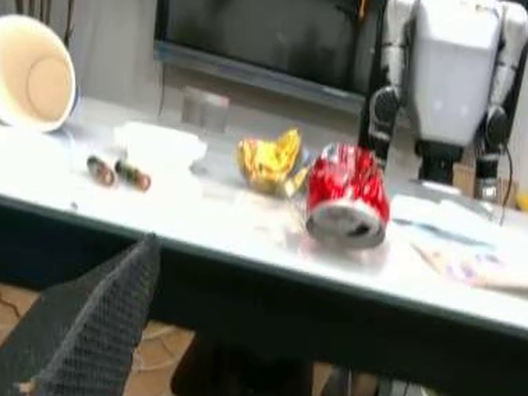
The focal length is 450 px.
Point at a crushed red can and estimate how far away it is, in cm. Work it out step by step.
Location: (347, 205)
Opposite edges: (307, 195), (386, 195)
Apparent size = 386 - 307 = 79 px
Physical size ~ 5.2 cm
Depth = focal length * physical size / apparent size = 450 * 5.2 / 79 = 29.6 cm
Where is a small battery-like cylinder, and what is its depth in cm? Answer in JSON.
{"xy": [128, 172], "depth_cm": 34.9}
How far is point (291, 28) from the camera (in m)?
2.406
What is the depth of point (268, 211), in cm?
37.8
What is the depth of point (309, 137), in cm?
253.6
